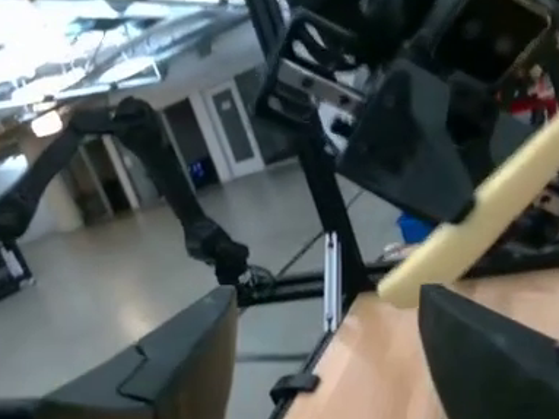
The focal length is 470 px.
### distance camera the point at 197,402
3 inches

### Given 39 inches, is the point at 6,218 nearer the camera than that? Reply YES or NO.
YES

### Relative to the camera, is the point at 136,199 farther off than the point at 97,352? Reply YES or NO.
YES

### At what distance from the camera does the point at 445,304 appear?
4 inches

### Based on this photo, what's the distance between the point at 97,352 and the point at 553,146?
129 inches

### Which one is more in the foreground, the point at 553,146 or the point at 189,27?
the point at 553,146

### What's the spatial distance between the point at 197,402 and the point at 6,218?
26 inches

